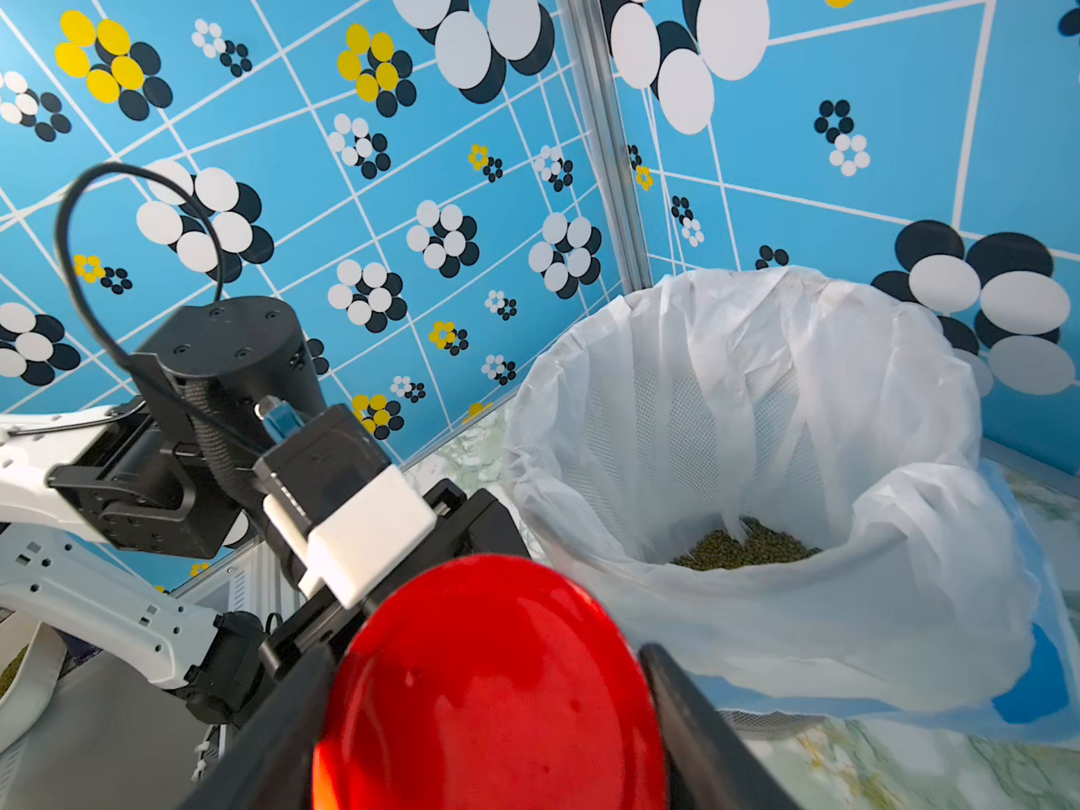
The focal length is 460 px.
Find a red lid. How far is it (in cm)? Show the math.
Position in the image: (494, 726)
Endpoints: (331, 693), (649, 693)
Size in the image = 649 - 331 = 318 px
Physical size ≈ 5.5 cm
Distance = focal length * physical size / size in the image = 460 * 5.5 / 318 = 8.0 cm
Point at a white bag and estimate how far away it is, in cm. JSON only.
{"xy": [776, 397], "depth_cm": 35.2}
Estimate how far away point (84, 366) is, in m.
0.604
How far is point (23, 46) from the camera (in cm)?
46.2
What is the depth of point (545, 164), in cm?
69.1
